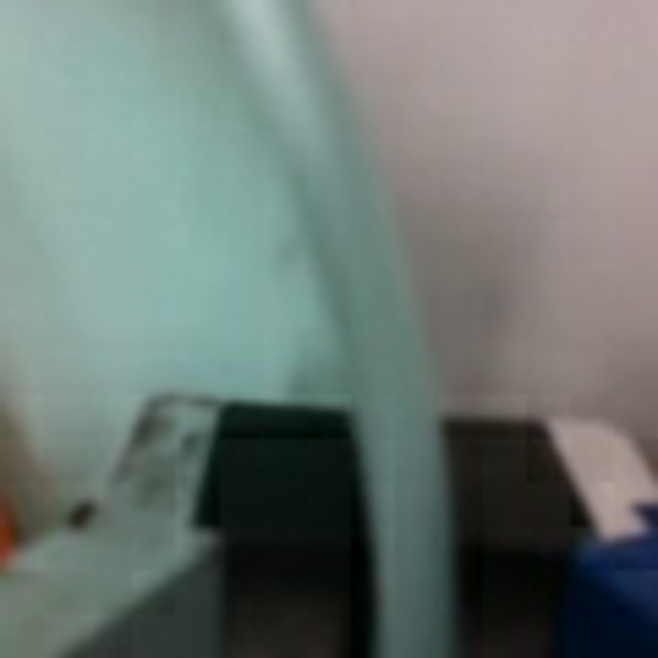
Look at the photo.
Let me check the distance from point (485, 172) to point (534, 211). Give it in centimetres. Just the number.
1.6
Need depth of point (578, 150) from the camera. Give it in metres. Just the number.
0.209
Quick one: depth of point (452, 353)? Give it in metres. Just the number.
0.224
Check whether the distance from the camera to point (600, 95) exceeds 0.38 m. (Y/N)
N
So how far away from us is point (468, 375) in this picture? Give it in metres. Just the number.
0.225
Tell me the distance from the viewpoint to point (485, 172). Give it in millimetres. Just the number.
214
